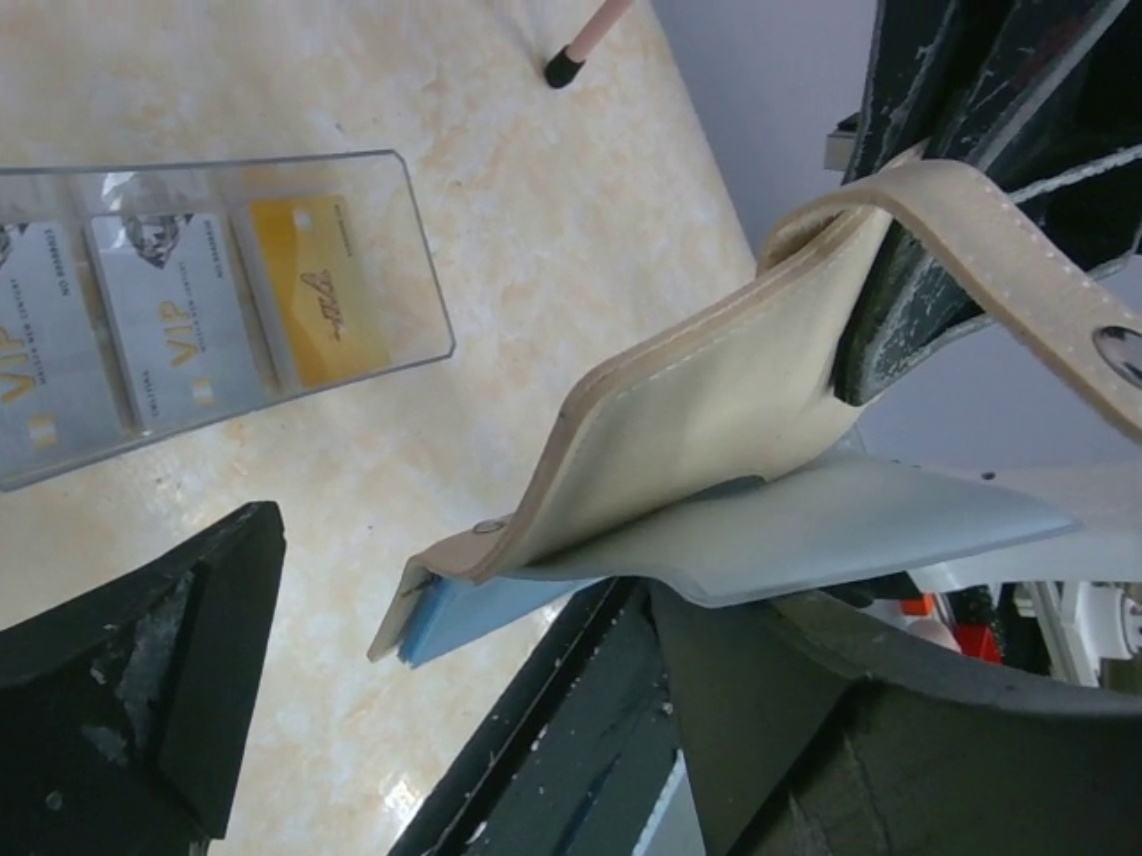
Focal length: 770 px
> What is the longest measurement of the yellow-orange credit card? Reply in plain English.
Looks like 0.086 m.
